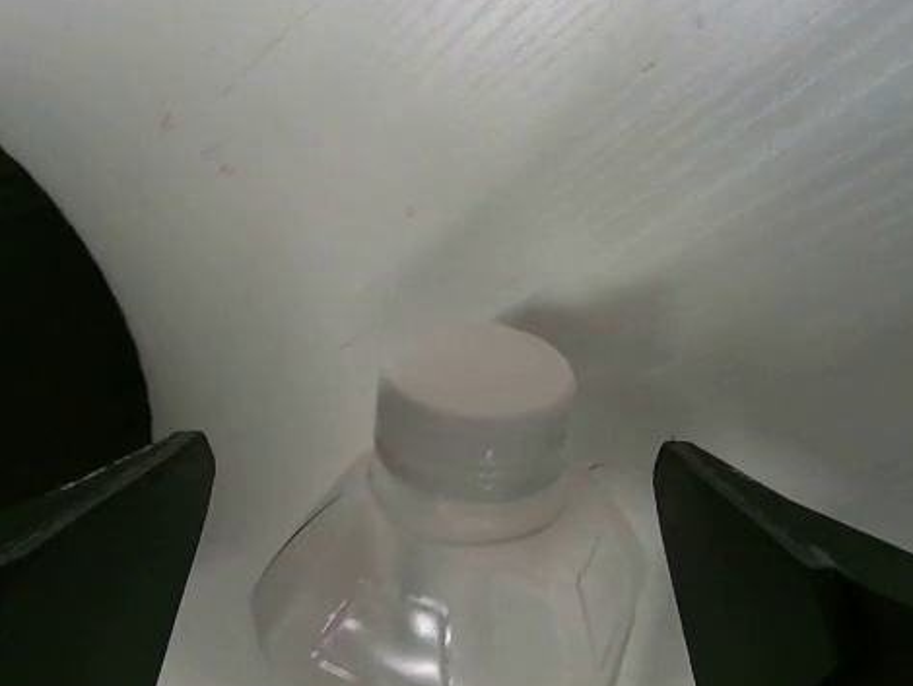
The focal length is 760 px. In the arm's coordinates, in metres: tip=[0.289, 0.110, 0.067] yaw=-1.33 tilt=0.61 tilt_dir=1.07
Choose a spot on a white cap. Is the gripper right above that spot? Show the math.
White cap: pixel (474, 399)
Where the gripper would land: (446, 447)
Gap right in the image ~ 0.002 m
Gap up in the image ~ 0.007 m
Image right, in the arm's axes = (cos(yaw), sin(yaw)) = (cos(-1.33), sin(-1.33)) = (0.238, -0.971)
Image up, in the arm's axes = (-sin(yaw), cos(yaw)) = (0.971, 0.238)
Move = gap right * image right + gap up * image up = 0.002 * (0.238, -0.971) + 0.007 * (0.971, 0.238) = (0.007, 0.000) m
Goal = tip + move = (0.289, 0.110) + (0.007, 0.000) = (0.296, 0.110) m
Length of the move = sqrt(0.007**2 + 0.000**2) = 0.007 m
Lined up (within 0.02 m)? 0.007 < 0.02, so yes
